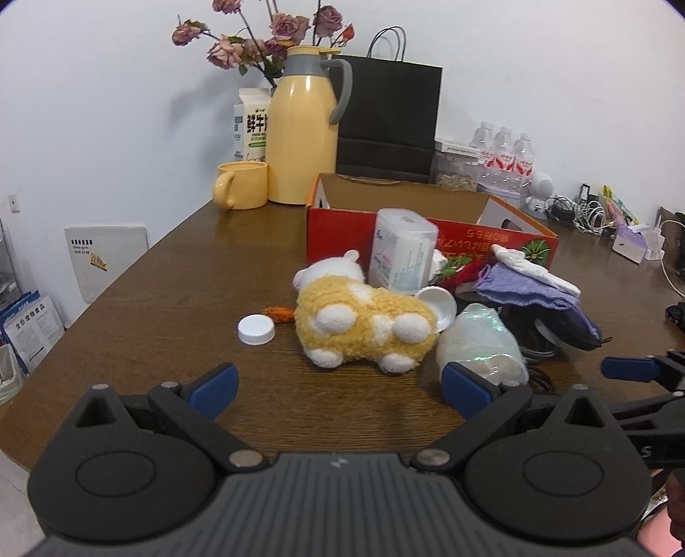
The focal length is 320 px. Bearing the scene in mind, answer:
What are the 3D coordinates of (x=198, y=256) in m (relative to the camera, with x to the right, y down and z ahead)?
(-0.177, -0.038, 0.373)

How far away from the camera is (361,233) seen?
34.1 cm

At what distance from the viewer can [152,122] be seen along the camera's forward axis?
28.25 inches

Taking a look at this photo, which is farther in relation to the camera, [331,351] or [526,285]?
[526,285]

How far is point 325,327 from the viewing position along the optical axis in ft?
0.662

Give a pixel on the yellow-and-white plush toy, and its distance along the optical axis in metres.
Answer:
(364, 321), 0.208 metres

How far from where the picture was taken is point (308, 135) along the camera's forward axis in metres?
0.524

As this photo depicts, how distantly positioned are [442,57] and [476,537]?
90.4 centimetres

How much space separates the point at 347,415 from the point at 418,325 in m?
0.074

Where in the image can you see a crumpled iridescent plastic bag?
(479, 339)

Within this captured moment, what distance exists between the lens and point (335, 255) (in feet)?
1.166

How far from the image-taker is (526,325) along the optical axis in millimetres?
271

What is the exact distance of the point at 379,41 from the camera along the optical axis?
0.628m

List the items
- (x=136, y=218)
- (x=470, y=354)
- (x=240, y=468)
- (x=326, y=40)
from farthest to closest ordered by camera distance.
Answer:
(x=136, y=218), (x=326, y=40), (x=470, y=354), (x=240, y=468)

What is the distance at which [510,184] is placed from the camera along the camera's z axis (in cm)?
74.4

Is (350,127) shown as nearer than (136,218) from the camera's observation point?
Yes

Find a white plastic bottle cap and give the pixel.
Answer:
(256, 328)

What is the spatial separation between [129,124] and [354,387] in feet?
3.217

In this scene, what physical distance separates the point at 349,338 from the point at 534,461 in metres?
0.160

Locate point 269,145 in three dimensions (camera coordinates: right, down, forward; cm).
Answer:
(-13.4, -26.4, 55.2)

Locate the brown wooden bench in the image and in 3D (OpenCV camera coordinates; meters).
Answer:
(171, 300), at (-0.167, 0.014, 0.285)
